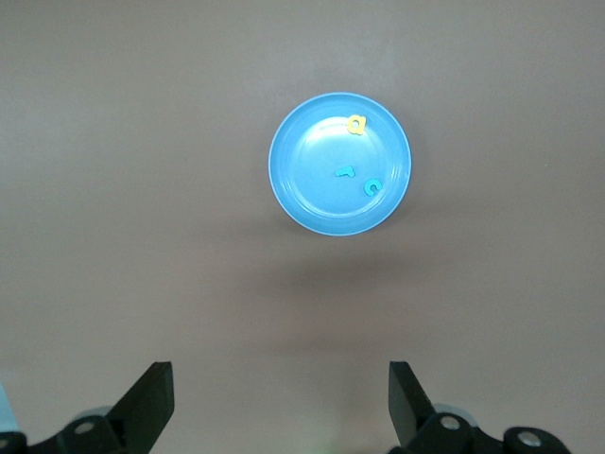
Before the grasp: does the blue plate fit within a 10 centimetres grip aperture?
1: Yes
2: No
2
